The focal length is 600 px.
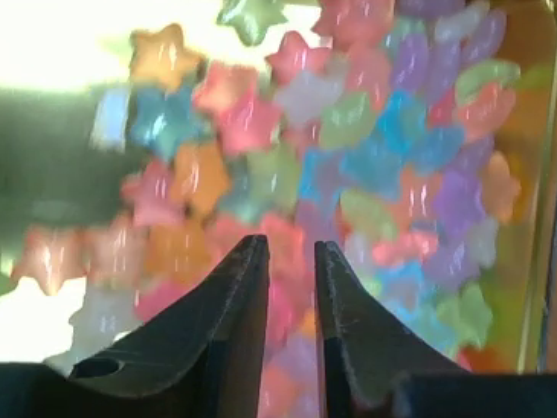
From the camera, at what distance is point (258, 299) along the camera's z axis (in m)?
0.121

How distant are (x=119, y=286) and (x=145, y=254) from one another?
0.014m

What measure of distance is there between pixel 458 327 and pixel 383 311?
0.391ft

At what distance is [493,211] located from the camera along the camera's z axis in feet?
0.635

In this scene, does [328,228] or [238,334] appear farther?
[328,228]

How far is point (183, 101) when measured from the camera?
0.182 meters

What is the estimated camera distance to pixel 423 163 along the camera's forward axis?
0.187 metres

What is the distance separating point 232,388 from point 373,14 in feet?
0.429

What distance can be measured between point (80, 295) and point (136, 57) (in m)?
0.076

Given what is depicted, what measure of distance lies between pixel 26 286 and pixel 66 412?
0.539 ft

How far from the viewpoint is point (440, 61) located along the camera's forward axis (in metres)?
0.182

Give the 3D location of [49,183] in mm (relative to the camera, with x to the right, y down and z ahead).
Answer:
(-68, -8, 184)

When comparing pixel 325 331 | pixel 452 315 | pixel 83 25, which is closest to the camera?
pixel 325 331

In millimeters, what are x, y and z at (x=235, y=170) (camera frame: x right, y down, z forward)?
(-13, -12, 185)

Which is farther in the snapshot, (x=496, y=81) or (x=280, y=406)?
(x=280, y=406)

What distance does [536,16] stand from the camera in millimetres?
168

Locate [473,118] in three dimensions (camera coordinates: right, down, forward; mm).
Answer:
(63, -29, 185)

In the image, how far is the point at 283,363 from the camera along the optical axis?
200mm

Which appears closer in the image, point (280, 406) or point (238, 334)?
point (238, 334)

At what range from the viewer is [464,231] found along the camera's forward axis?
7.66 inches

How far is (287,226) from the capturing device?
0.189 metres

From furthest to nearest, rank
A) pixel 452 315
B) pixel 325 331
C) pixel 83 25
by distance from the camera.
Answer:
pixel 452 315 > pixel 83 25 > pixel 325 331

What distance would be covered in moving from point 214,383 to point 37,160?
132 millimetres
